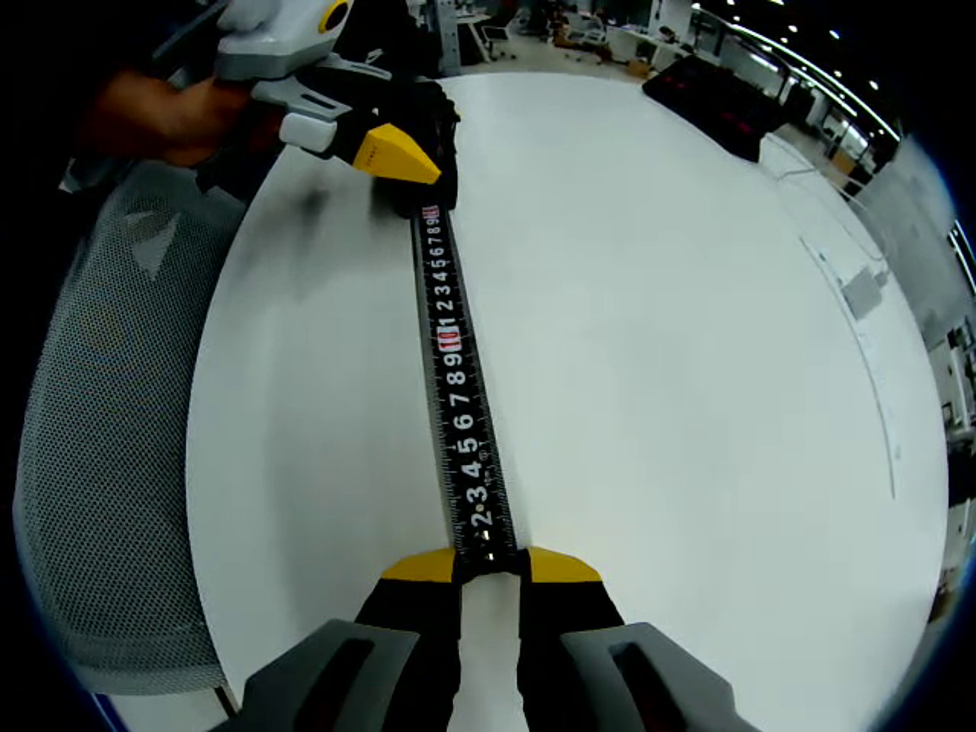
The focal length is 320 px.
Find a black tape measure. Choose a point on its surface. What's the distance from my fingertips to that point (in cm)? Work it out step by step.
Where the fingertips would meet: pixel (500, 538), depth ~ 12.5 cm
Black tape measure: pixel (468, 464), depth ~ 11.9 cm
Forward = object depth - fingertip depth = 11.9 - 12.5 = -0.6 cm
Right of the fingertips ~ -1.2 cm
Down from the fingertips ~ -3.4 cm
Total distance = sqrt(forward**2 + right**2 + down**2) = sqrt((-0.6)**2 + (-1.2)**2 + (-3.4)**2) = 3.7 cm
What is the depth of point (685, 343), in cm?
15.4
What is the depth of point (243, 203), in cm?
23.9
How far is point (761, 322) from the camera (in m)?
0.158
